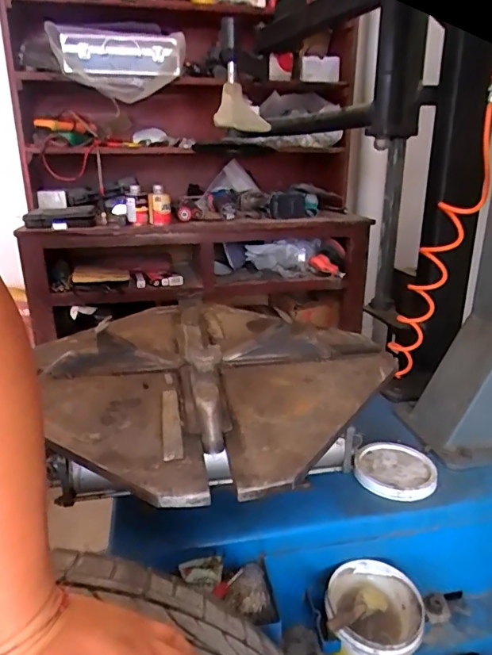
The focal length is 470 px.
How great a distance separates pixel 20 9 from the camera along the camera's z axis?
1.376 metres

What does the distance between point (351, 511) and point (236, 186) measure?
3.952 feet

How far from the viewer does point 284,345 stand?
72.4cm

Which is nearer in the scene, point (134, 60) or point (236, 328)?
point (236, 328)

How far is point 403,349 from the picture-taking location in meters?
1.017

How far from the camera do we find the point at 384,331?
1089 millimetres

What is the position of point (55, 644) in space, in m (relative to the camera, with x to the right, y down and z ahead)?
(-0.120, 0.200, 0.298)

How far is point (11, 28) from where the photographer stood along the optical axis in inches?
52.16

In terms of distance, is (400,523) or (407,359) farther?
(407,359)

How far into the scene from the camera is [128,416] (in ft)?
1.827

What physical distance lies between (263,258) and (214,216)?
0.220 m

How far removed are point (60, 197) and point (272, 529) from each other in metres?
1.314

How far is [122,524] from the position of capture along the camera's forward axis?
0.622 meters

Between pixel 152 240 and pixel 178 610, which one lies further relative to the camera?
pixel 152 240

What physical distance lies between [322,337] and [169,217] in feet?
2.439

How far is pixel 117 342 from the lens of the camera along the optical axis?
68.4cm

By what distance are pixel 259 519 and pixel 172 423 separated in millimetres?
211

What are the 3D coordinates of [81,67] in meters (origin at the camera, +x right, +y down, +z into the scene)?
(-0.466, -0.736, 1.336)

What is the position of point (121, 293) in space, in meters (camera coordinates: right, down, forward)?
(-0.366, -0.101, 1.383)

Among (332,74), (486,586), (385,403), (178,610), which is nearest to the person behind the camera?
(178,610)

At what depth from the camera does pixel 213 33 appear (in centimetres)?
142.2

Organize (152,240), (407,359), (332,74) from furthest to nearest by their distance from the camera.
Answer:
(332,74)
(152,240)
(407,359)

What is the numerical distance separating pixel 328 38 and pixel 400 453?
169.2cm
